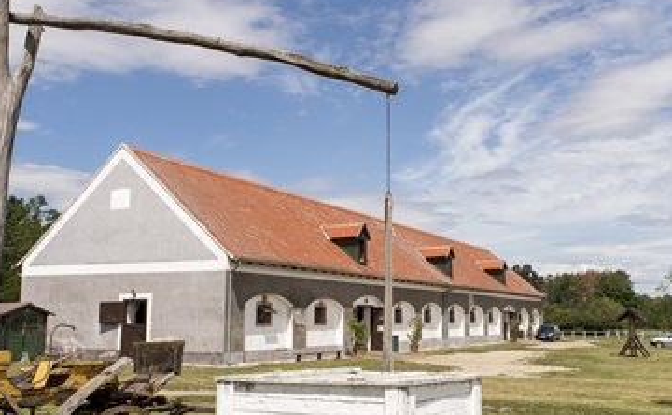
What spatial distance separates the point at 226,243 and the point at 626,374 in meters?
14.0

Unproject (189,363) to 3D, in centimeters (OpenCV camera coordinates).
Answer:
(-445, 475, 2381)

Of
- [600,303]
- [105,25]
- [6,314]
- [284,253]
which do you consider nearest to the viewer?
[105,25]

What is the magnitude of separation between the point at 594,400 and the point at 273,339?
39.3 feet

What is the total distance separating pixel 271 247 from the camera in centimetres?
2710

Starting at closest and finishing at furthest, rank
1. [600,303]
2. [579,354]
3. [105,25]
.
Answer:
[105,25] < [579,354] < [600,303]

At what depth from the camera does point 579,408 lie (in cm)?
1517

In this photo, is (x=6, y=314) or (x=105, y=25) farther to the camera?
(x=6, y=314)

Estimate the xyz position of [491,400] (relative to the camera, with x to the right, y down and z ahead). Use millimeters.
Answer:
(3221, 3993, 16022)

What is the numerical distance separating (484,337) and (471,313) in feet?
10.5

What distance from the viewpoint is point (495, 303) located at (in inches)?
1886

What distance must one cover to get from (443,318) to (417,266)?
320 centimetres

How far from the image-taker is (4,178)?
8745 mm

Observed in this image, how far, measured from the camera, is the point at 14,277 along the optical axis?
185ft

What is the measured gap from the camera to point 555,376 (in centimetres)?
2361

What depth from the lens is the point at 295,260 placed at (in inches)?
1072

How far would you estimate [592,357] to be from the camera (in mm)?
34627

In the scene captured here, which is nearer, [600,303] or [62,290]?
[62,290]

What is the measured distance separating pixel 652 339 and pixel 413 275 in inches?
1272

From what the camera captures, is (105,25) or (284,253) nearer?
(105,25)

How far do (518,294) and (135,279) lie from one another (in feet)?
105

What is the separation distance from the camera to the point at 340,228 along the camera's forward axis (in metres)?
33.0

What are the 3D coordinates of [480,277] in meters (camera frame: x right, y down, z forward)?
(8.88, 4.30, 47.51)
